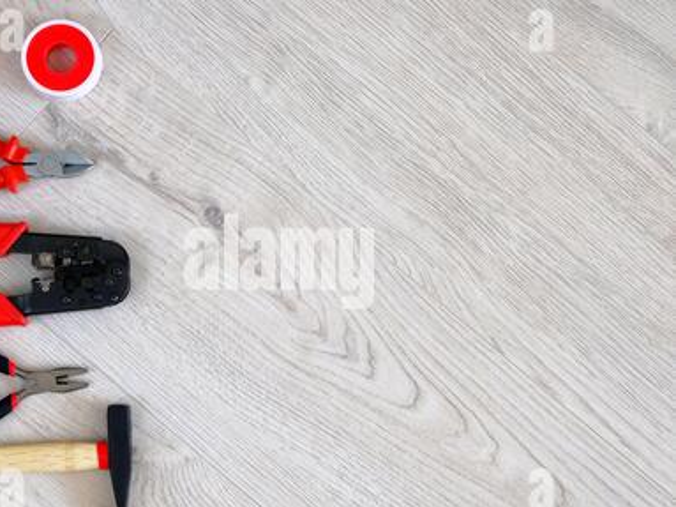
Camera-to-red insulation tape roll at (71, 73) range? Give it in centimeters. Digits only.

120.8

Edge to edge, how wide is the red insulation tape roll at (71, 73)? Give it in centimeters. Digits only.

6.2

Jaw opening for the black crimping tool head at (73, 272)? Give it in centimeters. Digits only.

5.9

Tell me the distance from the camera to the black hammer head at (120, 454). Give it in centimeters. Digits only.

119.7

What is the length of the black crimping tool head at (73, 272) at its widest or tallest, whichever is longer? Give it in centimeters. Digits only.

9.7

